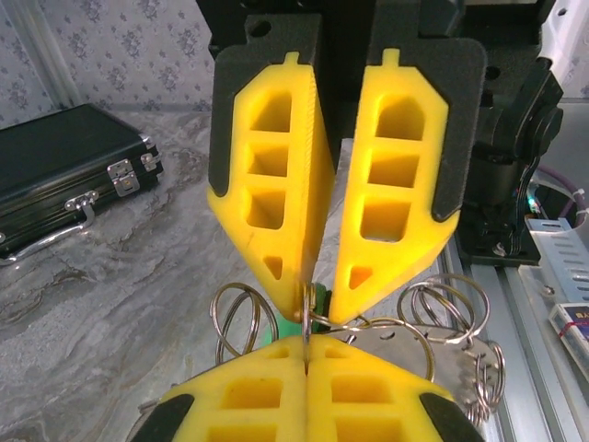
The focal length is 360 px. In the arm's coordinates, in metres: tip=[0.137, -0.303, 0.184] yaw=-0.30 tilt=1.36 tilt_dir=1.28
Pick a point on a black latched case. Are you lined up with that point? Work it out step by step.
Black latched case: pixel (75, 160)
Where the gripper would land if it went straight down: below the image
Offset right in the image: about -0.259 m
Offset up in the image: about 0.299 m
Image right, in the arm's axes = (cos(yaw), sin(yaw)) = (cos(-0.30), sin(-0.30)) = (0.955, -0.296)
Image up, in the arm's axes = (-sin(yaw), cos(yaw)) = (0.296, 0.955)
Move = offset right * image right + offset up * image up = -0.259 * (0.955, -0.296) + 0.299 * (0.296, 0.955) = (-0.159, 0.362) m
Target = tip + move = (0.137, -0.303) + (-0.159, 0.362) = (-0.022, 0.059) m
Length of the move = sqrt((-0.159)^2 + 0.362^2) = 0.395 m
Lined up (within 0.02 m)? 0.395 >= 0.02, so no
